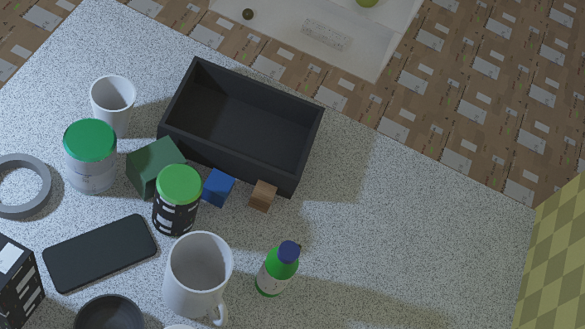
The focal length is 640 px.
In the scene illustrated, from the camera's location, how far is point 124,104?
1028mm

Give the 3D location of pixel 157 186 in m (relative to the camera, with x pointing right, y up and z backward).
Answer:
(-0.188, -0.031, -0.885)

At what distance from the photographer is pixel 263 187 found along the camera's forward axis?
3.353 feet

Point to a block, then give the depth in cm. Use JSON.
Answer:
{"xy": [151, 164], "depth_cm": 96.0}

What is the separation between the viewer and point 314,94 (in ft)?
7.315

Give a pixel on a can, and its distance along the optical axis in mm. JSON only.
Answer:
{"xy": [90, 155], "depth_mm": 894}

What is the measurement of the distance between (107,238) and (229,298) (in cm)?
20.3

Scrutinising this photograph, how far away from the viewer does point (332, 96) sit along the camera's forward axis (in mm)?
2245

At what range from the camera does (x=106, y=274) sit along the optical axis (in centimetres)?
92.2

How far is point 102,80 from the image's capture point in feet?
3.223

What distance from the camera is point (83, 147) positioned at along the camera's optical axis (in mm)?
898

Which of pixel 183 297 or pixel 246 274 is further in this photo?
pixel 246 274

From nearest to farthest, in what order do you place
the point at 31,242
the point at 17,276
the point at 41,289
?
1. the point at 17,276
2. the point at 41,289
3. the point at 31,242

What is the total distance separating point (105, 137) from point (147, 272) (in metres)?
0.207

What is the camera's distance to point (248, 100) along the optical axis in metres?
1.125

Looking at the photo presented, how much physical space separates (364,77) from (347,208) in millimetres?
1307

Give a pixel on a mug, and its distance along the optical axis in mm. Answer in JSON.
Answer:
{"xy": [199, 272], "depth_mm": 960}

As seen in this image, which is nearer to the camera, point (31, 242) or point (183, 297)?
point (183, 297)

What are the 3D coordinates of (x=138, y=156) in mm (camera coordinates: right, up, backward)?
(-232, 13, -962)

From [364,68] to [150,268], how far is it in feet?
5.096
